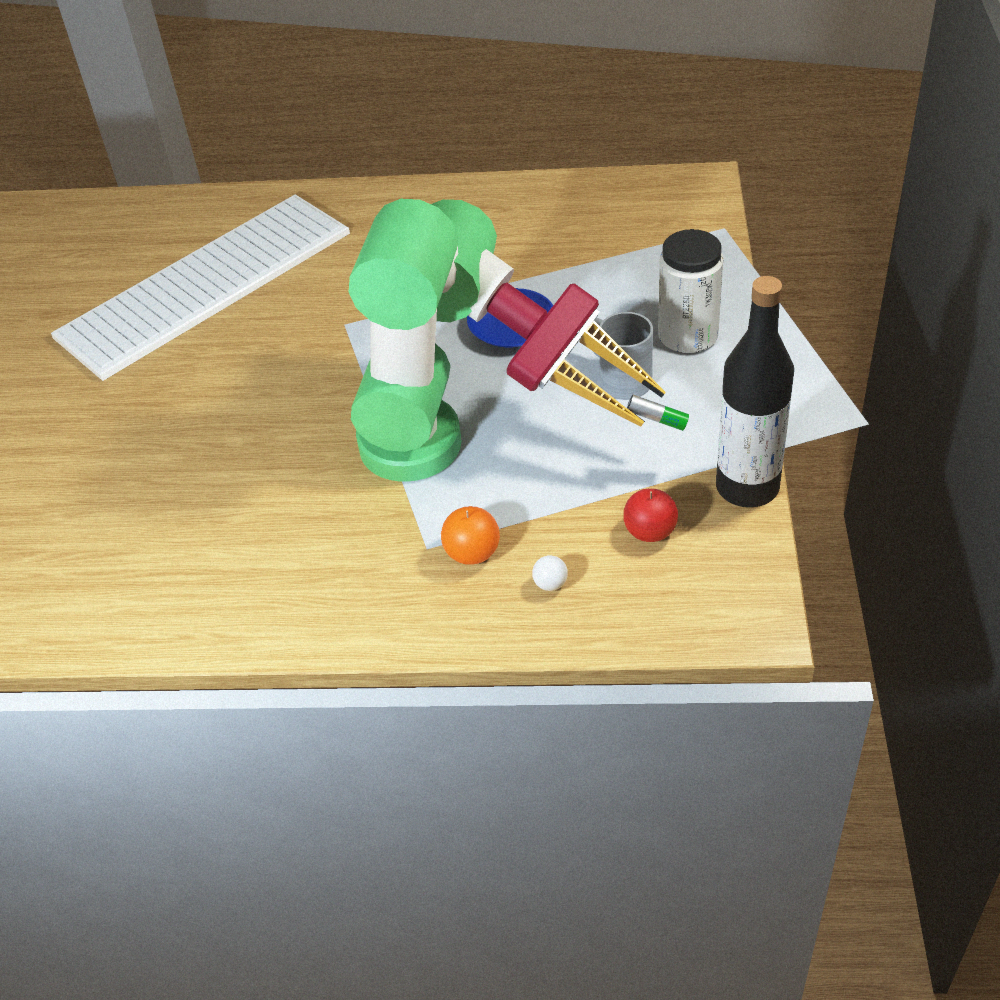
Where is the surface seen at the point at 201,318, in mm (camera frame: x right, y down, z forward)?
(-418, -254, 1876)

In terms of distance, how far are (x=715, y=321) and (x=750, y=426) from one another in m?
0.299

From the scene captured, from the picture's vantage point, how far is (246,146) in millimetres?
3709

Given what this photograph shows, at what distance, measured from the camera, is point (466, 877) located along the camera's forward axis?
4.709 feet

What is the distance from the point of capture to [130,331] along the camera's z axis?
1.852 meters

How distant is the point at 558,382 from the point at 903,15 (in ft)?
8.500

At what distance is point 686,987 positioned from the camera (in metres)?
1.630

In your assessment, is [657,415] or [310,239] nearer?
[657,415]

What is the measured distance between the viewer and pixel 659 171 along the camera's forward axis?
2.050 metres

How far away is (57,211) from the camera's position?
6.859 ft

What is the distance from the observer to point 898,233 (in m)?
2.126

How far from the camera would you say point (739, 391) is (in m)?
1.453

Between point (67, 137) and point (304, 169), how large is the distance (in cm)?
74.0

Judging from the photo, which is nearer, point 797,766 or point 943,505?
point 797,766

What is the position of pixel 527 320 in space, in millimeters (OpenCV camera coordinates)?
(32, -207, 1543)

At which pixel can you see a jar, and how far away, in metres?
[690,290], 1.682 metres

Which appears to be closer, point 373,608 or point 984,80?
point 373,608

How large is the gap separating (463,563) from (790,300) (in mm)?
1813

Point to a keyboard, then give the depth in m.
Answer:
[198, 286], 1.913 m
